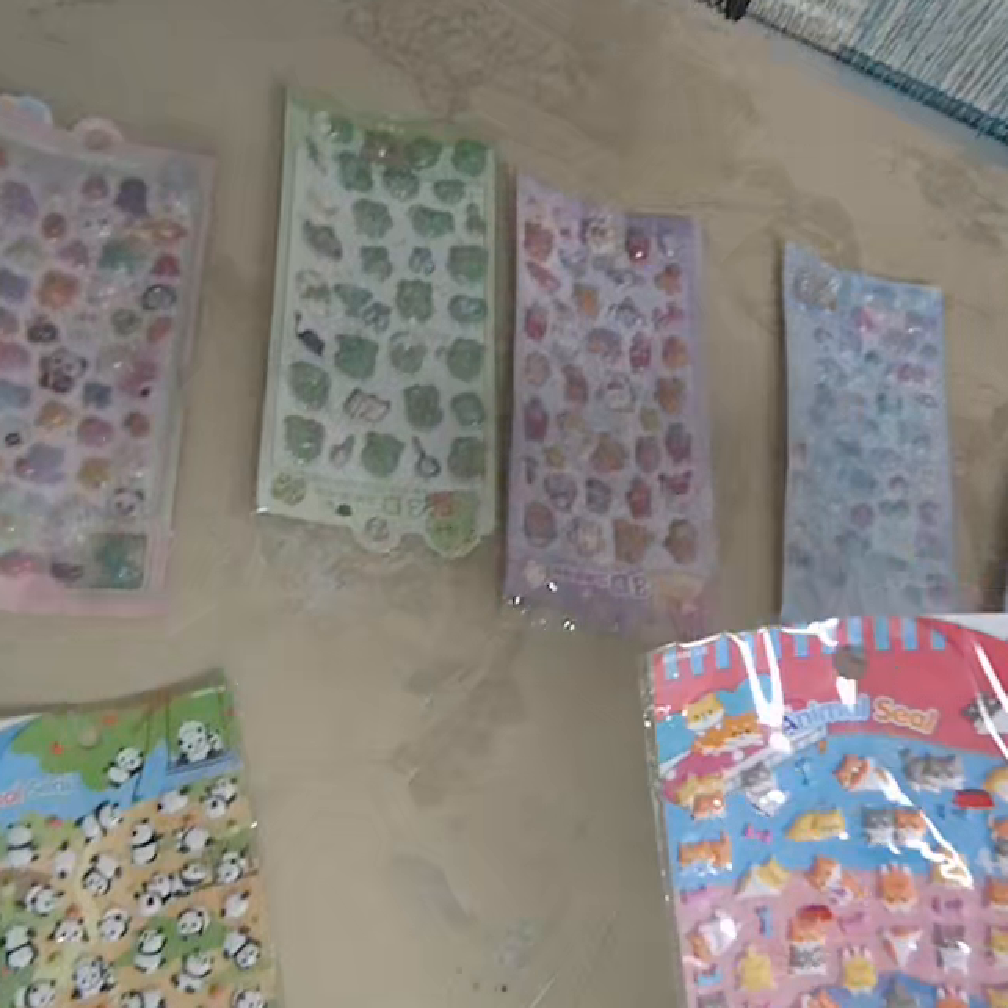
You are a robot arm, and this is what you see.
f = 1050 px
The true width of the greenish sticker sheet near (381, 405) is 91 mm.
